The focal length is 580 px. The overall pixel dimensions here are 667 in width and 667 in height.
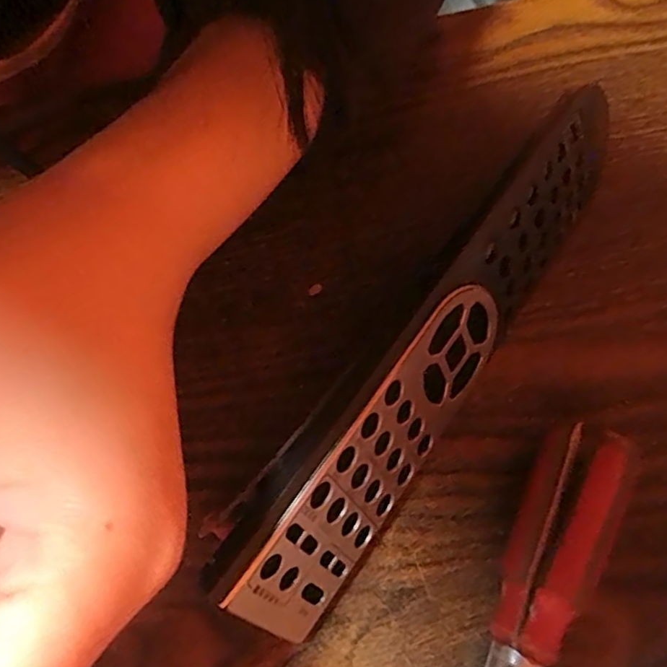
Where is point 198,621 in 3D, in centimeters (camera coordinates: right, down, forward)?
(-3.8, 8.2, 16.4)

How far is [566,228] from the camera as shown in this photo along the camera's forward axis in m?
0.199

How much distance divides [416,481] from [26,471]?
119mm

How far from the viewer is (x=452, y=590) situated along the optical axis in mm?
169

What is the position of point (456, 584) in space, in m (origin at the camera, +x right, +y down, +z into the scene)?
(0.036, 0.074, 0.170)

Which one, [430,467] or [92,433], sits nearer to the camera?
[92,433]

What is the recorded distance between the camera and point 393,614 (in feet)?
0.547

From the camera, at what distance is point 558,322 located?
198 mm

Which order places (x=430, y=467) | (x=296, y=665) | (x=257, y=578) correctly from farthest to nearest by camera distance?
(x=430, y=467) → (x=296, y=665) → (x=257, y=578)

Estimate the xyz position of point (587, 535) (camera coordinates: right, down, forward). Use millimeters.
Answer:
(67, 53, 152)

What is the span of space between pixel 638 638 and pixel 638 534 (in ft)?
0.094

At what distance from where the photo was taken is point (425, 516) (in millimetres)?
176

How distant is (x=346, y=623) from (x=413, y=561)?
0.026m

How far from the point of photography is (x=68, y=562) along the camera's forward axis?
85 mm

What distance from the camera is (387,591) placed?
170 mm

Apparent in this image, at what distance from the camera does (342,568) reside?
0.525 feet

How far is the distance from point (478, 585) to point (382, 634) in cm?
3.1

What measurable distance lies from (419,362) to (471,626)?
78 millimetres

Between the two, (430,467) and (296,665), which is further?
(430,467)

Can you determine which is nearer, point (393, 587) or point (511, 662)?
point (511, 662)

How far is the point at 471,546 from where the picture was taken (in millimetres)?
173

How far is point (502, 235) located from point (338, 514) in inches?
3.61

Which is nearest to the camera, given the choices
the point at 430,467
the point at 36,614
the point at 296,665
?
the point at 36,614
